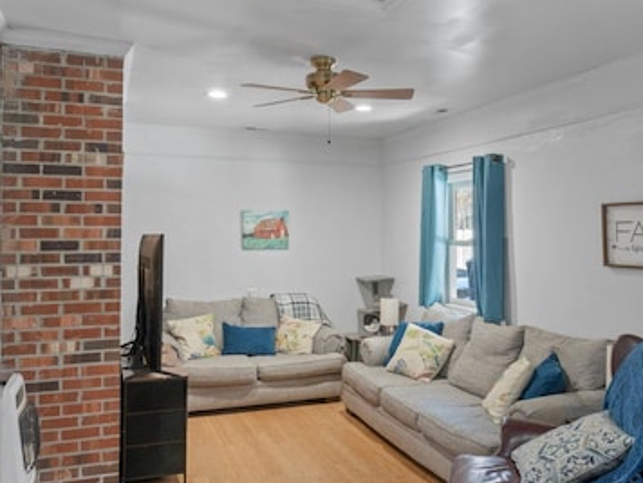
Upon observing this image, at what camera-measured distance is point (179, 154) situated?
231 inches

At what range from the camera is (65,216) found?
10.6 ft

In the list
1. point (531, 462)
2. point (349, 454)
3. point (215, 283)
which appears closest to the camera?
point (531, 462)

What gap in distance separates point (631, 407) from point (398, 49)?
7.06 feet

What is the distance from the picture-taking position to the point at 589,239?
3847 mm

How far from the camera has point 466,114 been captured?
5.03 meters

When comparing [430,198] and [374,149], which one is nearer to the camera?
[430,198]

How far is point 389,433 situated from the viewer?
13.7 feet

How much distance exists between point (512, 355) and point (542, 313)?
412 millimetres

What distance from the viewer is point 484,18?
2.90 m

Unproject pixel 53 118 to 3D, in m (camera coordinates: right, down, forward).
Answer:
(-1.38, -0.63, 3.23)

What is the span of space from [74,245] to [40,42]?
3.41ft

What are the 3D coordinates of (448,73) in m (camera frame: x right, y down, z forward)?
(0.81, -1.06, 3.86)

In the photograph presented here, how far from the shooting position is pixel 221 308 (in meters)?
5.76

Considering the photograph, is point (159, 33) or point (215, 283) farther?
point (215, 283)

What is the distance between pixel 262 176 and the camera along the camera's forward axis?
6160 mm

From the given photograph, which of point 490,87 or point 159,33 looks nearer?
point 159,33

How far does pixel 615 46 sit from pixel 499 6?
0.97 metres

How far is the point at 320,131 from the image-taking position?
19.9ft

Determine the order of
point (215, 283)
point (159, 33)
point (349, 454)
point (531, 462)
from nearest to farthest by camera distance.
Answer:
point (531, 462) → point (159, 33) → point (349, 454) → point (215, 283)

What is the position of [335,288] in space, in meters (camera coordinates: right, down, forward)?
(0.15, 0.49, 6.41)

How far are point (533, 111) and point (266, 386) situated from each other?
3012 mm

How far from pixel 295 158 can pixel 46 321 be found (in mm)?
3509
